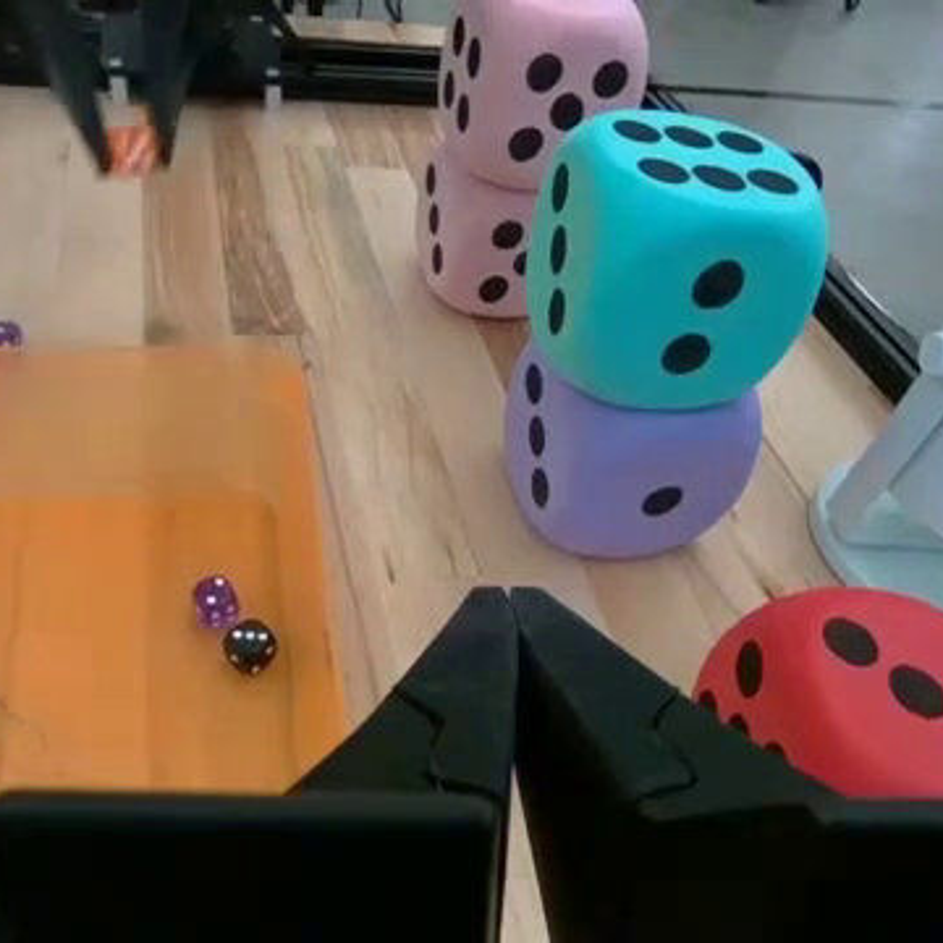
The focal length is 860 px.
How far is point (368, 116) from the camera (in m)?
0.640
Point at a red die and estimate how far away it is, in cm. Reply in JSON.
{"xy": [850, 677], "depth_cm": 24.1}
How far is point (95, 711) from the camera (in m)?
0.283
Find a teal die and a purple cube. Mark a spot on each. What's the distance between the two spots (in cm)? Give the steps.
Teal die: pixel (679, 223), depth ~ 25.7 cm
Purple cube: pixel (627, 475), depth ~ 32.5 cm
Gap in the image plane ~ 7.6 cm
Depth gap = 32.5 - 25.7 = 6.8 cm
Total distance = sqrt(gap in the image plane**2 + depth gap**2) = sqrt(7.6**2 + 6.8**2) = 10.2 cm
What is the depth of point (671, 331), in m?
0.281
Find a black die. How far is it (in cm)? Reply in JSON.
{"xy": [250, 640], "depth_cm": 29.6}
